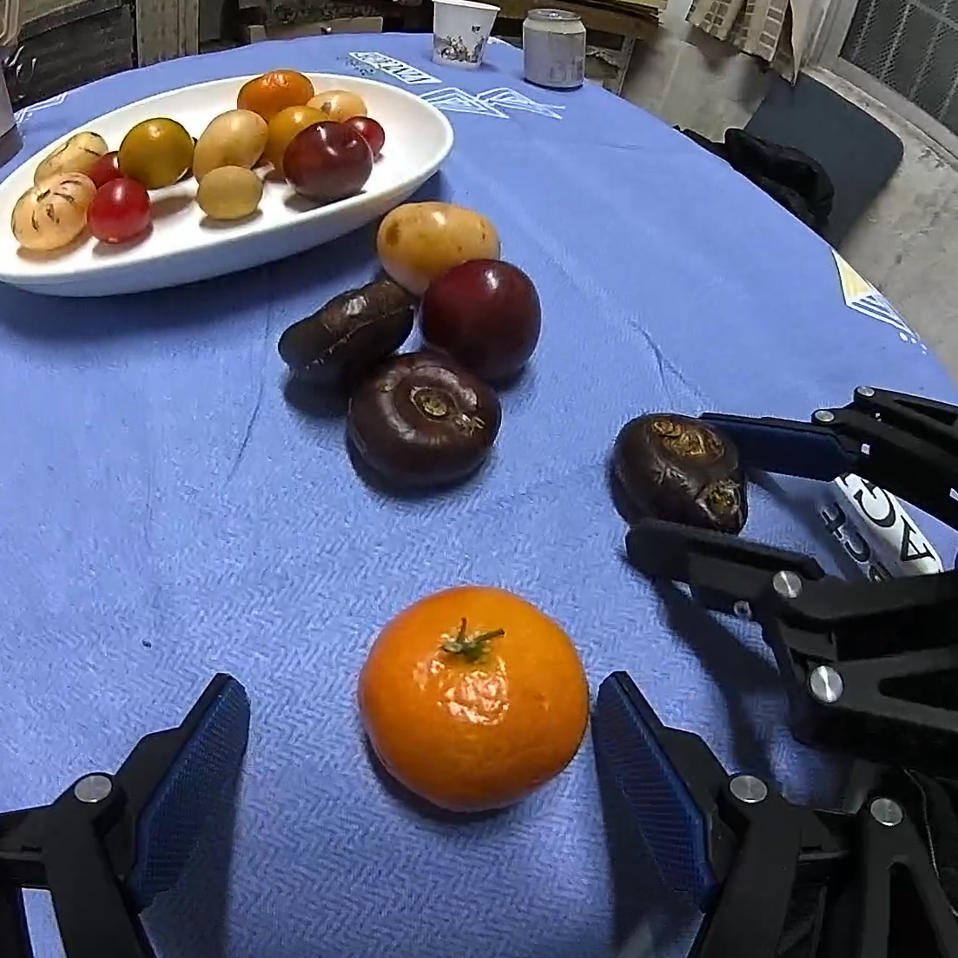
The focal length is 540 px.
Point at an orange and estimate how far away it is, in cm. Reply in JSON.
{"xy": [472, 685], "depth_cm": 8.9}
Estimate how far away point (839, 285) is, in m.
0.267
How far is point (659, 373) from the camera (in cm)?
18.7
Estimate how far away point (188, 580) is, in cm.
13.1
